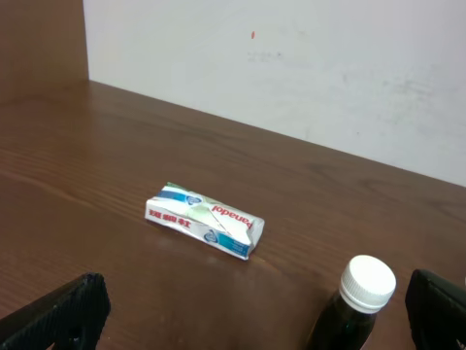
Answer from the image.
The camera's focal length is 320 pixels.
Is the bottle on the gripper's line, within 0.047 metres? no
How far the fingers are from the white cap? 0.116 metres
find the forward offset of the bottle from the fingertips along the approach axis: 0.062 metres
